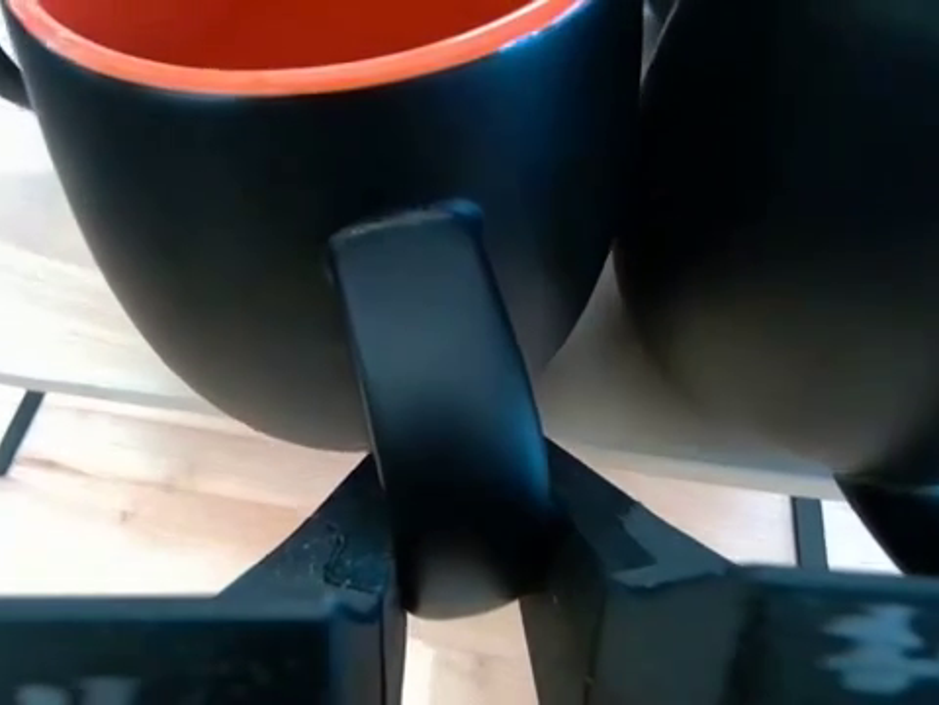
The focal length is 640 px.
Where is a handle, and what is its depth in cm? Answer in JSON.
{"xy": [437, 355], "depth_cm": 7.3}
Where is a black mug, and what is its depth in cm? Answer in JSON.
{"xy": [341, 163], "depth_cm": 7.6}
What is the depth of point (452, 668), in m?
0.27
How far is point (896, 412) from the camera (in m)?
0.10
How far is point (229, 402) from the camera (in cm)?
11.8
